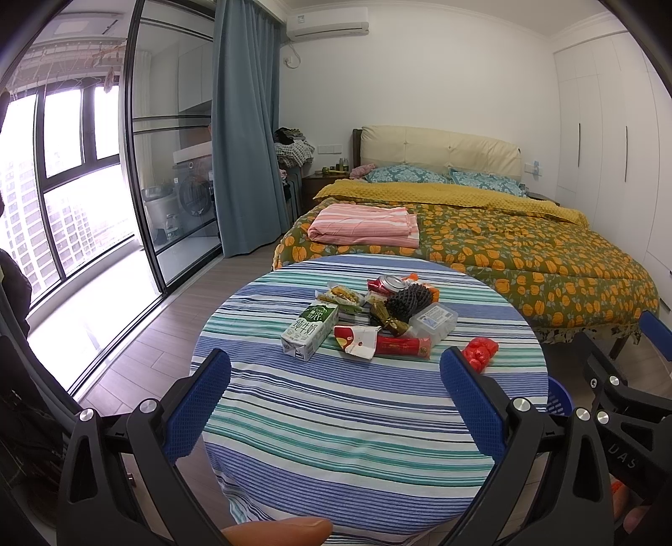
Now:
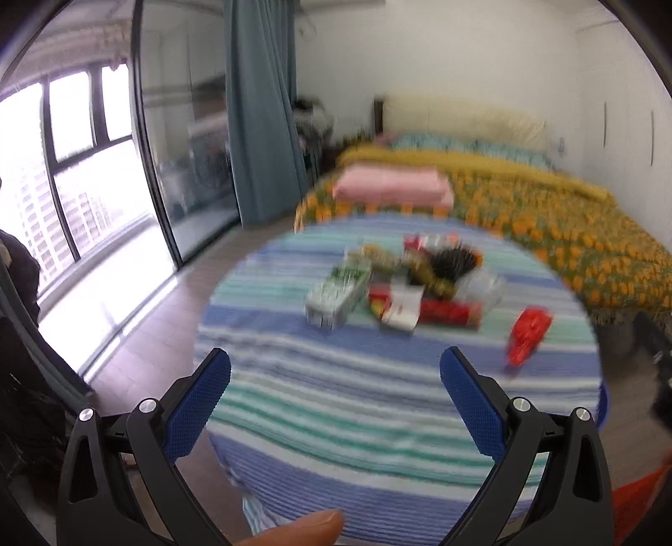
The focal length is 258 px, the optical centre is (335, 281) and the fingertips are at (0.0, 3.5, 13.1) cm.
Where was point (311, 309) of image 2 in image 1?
[286, 341]
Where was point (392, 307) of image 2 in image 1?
[353, 341]
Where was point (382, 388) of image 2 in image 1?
[345, 405]
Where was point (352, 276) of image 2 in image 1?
[321, 313]
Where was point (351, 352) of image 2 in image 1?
[319, 377]
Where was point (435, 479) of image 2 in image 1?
[385, 478]
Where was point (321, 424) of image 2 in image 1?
[295, 434]
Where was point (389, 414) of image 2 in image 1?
[350, 426]
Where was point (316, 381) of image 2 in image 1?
[291, 400]
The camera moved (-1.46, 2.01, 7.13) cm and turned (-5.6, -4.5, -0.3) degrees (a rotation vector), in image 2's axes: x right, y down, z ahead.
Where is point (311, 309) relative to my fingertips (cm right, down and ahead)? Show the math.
In image 1: (286, 341)
Lens distortion: small
Without the rotation = (286, 341) rotated by (5.6, 4.5, 0.3) degrees = (307, 314)
Disparity in y = 314 − 309 = 5 px, too small to triangulate
Estimated depth ≈ 33.8 cm
Right of the camera = (x − centre x) × depth ÷ focal length = (311 − 335) × 33.8 ÷ 258 = -3.1 cm
Down from the camera = (y − centre y) × depth ÷ focal length = (309 − 281) × 33.8 ÷ 258 = 3.7 cm
Offset = (right, down, depth) − fingertips = (-3.1, 3.7, 33.8) − (0.0, 3.5, 13.1) = (-3.1, 0.2, 20.7) cm
Would the fingertips close on that exact spot? no
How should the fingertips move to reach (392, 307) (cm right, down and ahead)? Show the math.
In image 1: (353, 341)
Lens distortion: small
Without the rotation = (353, 341) rotated by (5.6, 4.5, 0.3) degrees = (373, 315)
Disparity in x = 373 − 392 = -19 px
Pixels from centre = 373 − 335 = 38 px
Depth = (focal length × move right − pixels from centre × move ahead) ÷ disparity = (258 × (-1.46) − 38 × 7.13) ÷ (-19) = (-376.68 − 270.94) ÷ (-19) = -647.62 ÷ (-19) = 34.1 cm
Right of the camera ≈ 7.7 cm
Down from the camera ≈ 3.5 cm
Offset = (right, down, depth) − fingertips = (7.7, 3.5, 34.1) − (0.0, 3.5, 13.1) = (7.7, 0.0, 21.0) cm
Would the fingertips close on that exact spot? no
